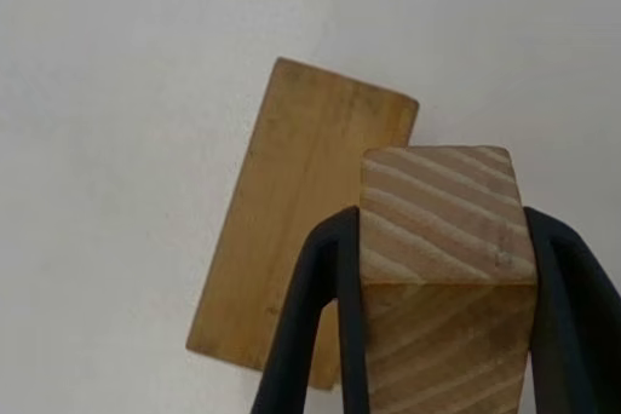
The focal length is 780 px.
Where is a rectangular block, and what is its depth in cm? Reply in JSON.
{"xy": [333, 115], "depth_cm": 15.7}
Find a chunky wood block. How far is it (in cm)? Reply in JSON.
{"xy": [446, 254], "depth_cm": 11.7}
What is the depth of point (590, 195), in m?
0.20
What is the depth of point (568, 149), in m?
0.20
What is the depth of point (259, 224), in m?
0.15
